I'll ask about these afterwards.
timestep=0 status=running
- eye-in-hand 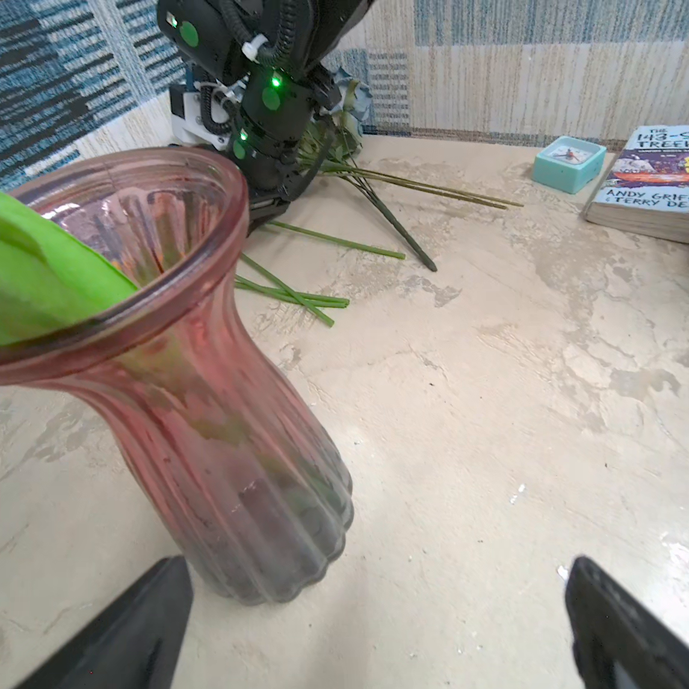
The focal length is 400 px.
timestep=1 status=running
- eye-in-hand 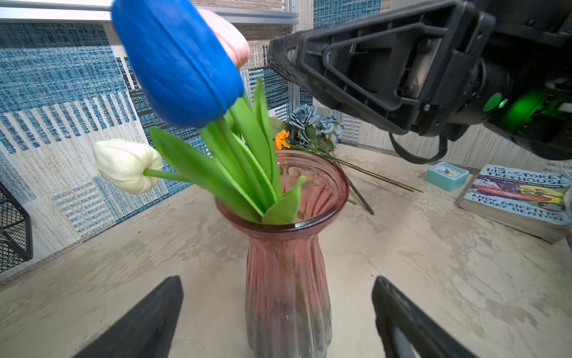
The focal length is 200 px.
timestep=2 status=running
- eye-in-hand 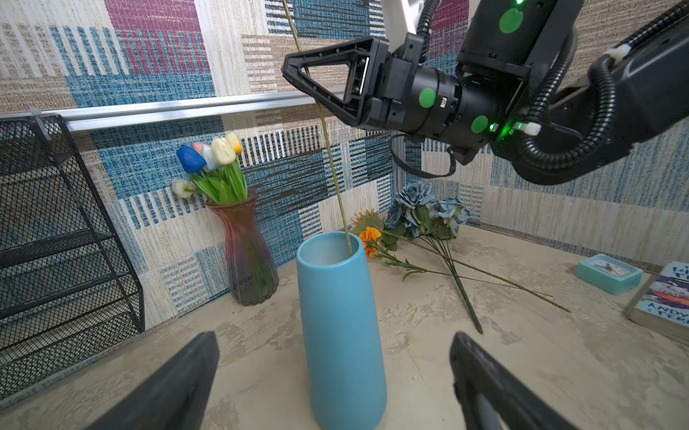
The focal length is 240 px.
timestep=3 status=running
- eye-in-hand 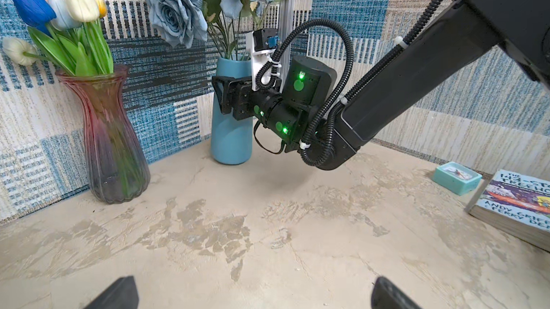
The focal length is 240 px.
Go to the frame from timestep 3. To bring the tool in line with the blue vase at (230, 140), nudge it left.
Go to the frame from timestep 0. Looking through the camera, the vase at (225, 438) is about 0.16 m away.
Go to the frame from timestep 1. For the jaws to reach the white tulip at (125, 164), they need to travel 0.09 m left, 0.03 m up and 0.06 m forward.
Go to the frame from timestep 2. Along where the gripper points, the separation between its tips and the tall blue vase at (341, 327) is 0.10 m.
